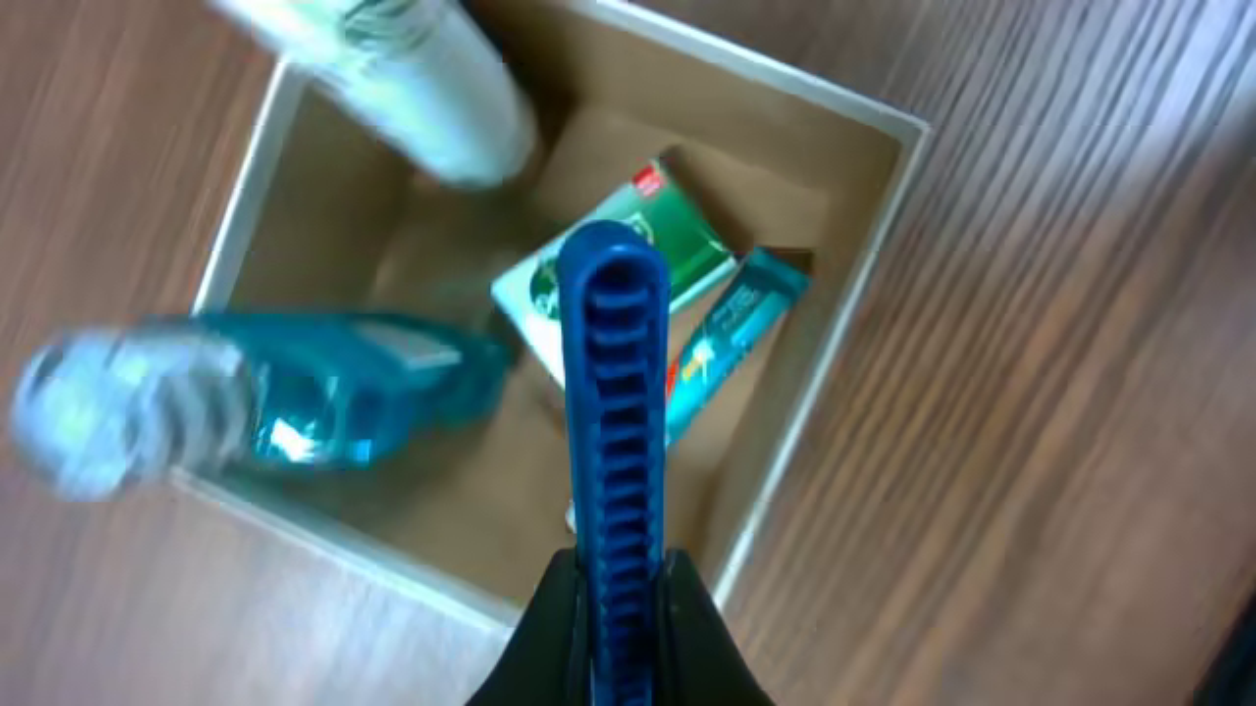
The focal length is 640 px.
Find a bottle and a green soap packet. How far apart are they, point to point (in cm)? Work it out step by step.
Bottle: pixel (295, 393), depth ≈ 16.2 cm
Green soap packet: pixel (648, 204), depth ≈ 25.7 cm
Gap in the image plane ≈ 11.7 cm
Depth gap = 25.7 - 16.2 = 9.5 cm
Straight-line distance = sqrt(gap in the image plane^2 + depth gap^2) = sqrt(11.7^2 + 9.5^2) = 15.1 cm
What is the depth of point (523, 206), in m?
0.29
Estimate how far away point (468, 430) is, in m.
0.30
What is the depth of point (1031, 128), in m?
0.27
